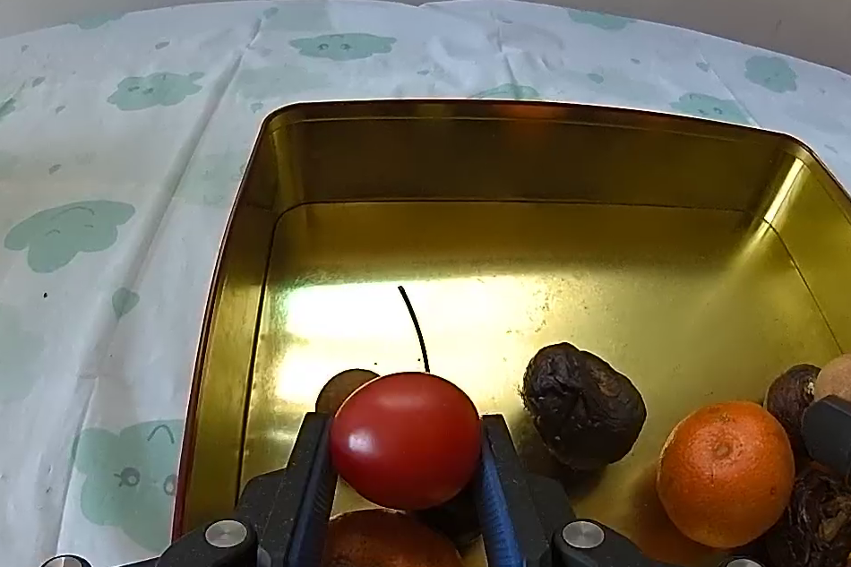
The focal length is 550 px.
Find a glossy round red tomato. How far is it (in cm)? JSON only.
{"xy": [406, 441], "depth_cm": 10.2}
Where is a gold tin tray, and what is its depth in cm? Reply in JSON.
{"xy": [704, 255], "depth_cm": 21.6}
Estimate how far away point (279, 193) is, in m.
0.209
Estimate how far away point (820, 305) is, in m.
0.196
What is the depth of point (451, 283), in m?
0.202
